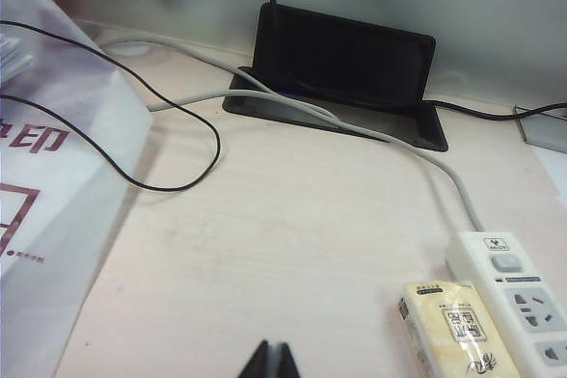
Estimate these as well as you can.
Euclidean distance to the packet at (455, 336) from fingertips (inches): 8.6
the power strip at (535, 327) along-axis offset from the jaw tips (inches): 5.6
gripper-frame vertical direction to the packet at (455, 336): down
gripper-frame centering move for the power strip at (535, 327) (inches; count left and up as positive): (-6.0, -5.9)
